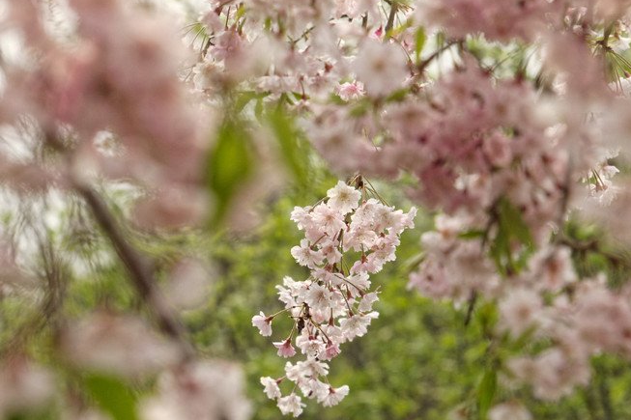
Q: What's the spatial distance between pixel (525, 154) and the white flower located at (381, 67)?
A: ~11.4 cm
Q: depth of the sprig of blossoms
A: ~125.8 cm
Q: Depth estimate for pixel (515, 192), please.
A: ~81.5 cm
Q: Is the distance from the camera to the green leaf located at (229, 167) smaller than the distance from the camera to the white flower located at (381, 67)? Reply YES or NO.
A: YES
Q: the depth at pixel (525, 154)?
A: ~82.2 cm
